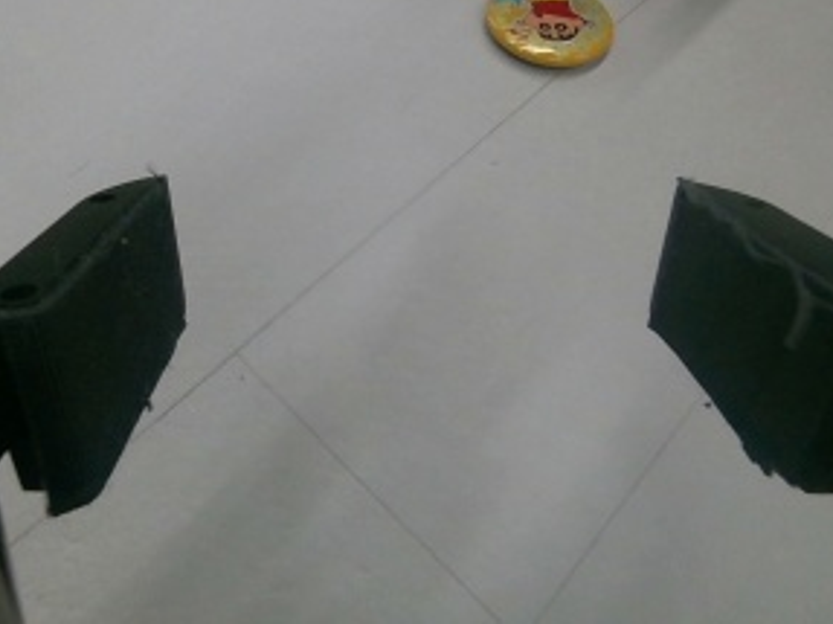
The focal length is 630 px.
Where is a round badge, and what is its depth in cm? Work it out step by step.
Position in the image: (550, 21)
Edges: (489, 23), (610, 23)
Size in pixels = 610 - 489 = 121 px
Real size ~ 4.2 cm
Distance from the camera = focal length * real size / size in pixels = 630 * 4.2 / 121 = 21.9 cm
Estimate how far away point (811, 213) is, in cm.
18.8
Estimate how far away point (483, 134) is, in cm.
19.8
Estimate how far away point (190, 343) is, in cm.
16.2
